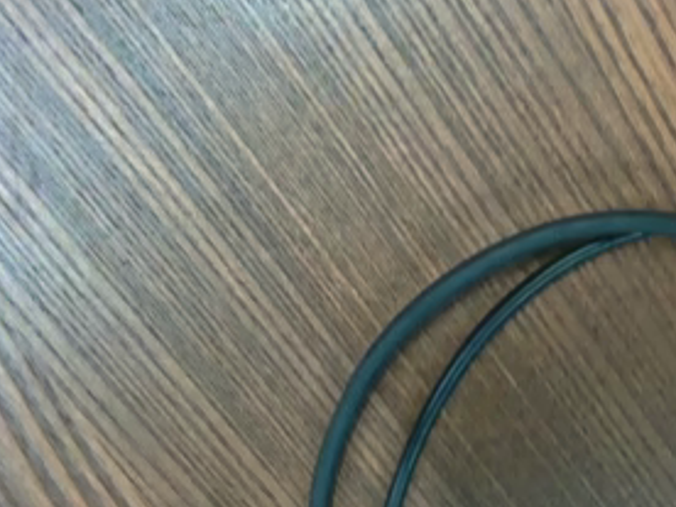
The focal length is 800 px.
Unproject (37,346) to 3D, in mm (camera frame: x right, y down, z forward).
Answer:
(-58, 18, 161)

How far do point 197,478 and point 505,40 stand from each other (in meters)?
0.104

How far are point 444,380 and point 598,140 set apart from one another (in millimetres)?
54

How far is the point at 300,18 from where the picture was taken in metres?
0.148

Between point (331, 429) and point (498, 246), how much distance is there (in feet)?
0.158

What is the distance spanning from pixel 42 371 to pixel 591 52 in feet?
0.396

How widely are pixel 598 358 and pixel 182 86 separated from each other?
0.306 ft

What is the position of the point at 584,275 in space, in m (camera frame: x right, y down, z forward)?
(0.047, 0.004, 0.148)

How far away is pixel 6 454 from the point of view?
0.165 metres

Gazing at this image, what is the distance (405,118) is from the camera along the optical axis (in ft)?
0.486

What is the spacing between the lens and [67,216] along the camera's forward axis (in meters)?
0.157

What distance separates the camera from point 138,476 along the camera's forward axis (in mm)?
162

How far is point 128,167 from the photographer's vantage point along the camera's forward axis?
0.508 feet

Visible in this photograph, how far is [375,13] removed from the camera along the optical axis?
147 mm

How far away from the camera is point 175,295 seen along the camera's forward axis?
157 millimetres

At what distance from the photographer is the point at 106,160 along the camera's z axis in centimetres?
15.5

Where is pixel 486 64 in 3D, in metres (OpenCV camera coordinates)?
(0.027, -0.034, 0.145)
